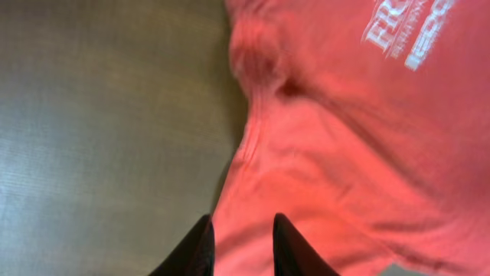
(1) Camera-to-red-orange T-shirt at (361, 72) range, in inches? Answer in JSON.
Solution: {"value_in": 9}
(2) Measure the sideways offset of the red-orange T-shirt at (361, 72) from the jaws. Report lengths in inches. Answer in JSON. Use signs: + is right.
Solution: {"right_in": 4}
(3) To have my jaws aim straight at the red-orange T-shirt at (361, 72), which way in my camera view: up or down? Answer in JSON.
Solution: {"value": "up"}
